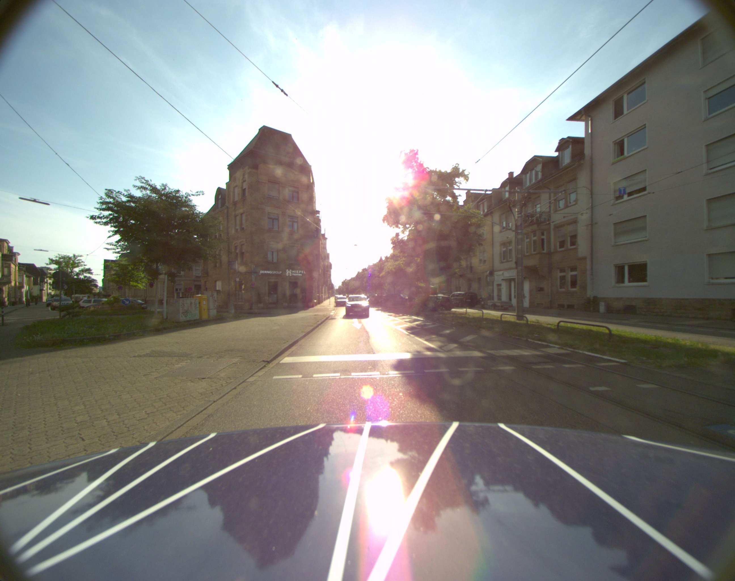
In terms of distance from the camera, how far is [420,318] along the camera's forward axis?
58.9 ft

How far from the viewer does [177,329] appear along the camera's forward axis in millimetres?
10581

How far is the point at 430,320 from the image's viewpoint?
1611 cm

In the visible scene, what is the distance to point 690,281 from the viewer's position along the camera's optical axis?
14.2 m

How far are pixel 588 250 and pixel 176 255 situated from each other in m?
28.1

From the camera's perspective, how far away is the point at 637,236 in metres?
16.8

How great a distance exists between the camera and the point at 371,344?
8552 mm

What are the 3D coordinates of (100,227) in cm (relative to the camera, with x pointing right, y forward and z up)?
(-1245, 1196, 306)

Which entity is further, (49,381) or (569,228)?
(569,228)

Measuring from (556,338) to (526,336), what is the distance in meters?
0.90

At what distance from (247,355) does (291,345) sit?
4.57 ft

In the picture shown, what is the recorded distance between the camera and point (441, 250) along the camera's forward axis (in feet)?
63.4

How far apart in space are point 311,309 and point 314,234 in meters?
9.83

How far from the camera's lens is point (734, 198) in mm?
12702

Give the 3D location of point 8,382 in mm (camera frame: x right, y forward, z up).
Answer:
(-6509, 4668, -1615)

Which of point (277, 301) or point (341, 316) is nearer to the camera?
point (341, 316)

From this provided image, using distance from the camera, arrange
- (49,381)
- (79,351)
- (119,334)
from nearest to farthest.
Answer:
(49,381) → (79,351) → (119,334)

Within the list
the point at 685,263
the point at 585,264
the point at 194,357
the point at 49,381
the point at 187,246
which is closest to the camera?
the point at 49,381

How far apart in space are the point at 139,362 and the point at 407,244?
65.8 ft

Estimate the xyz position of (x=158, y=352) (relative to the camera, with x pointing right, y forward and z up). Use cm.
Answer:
(-569, 697, -159)

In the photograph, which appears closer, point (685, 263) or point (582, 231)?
point (685, 263)

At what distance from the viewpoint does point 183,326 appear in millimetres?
11111

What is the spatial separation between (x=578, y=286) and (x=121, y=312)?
38.8 m
